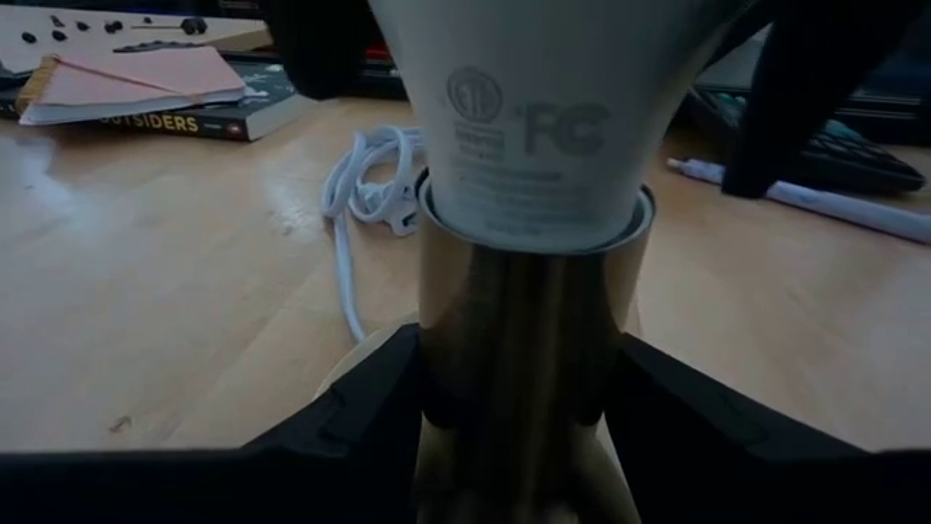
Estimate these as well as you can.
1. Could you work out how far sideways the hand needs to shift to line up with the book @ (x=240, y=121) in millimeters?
left by 160
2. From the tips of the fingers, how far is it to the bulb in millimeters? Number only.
68
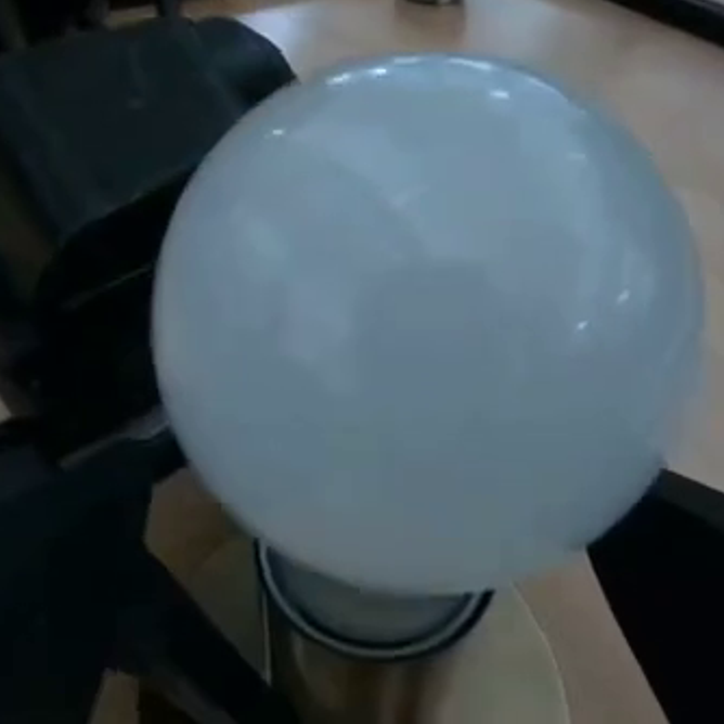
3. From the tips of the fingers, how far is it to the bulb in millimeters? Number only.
51
